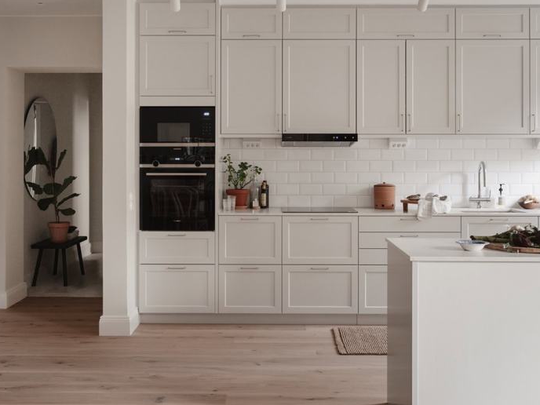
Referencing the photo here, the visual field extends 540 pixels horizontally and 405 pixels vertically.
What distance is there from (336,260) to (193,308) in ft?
4.16

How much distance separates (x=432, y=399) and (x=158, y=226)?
8.99 feet

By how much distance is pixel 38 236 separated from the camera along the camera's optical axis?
251 inches

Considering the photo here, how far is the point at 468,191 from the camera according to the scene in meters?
5.41

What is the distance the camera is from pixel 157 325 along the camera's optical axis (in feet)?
15.8

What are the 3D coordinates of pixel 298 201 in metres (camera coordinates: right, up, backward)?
(0.27, 0.01, -5.37)

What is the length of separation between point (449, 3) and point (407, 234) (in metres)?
1.98

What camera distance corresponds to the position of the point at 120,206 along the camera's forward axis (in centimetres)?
447

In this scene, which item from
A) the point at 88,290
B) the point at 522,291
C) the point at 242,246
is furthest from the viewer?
the point at 88,290

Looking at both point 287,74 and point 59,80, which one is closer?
point 287,74

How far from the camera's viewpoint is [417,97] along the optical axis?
4924 millimetres

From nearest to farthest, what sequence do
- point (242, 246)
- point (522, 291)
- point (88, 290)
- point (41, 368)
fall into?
1. point (522, 291)
2. point (41, 368)
3. point (242, 246)
4. point (88, 290)

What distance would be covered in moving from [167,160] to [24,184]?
198 cm

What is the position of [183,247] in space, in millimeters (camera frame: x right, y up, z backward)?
(-732, -378, -4766)

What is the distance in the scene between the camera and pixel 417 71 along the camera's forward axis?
4.90m

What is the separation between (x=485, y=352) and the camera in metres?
2.67

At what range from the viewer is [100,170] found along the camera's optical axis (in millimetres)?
7613

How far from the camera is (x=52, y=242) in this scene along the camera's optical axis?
605 centimetres

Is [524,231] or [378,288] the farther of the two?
[378,288]

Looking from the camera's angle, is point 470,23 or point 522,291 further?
point 470,23

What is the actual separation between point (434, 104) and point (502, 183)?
1109mm

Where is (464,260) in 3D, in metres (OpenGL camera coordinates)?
(0.87, -0.26, -2.61)

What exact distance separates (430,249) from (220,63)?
2684 mm
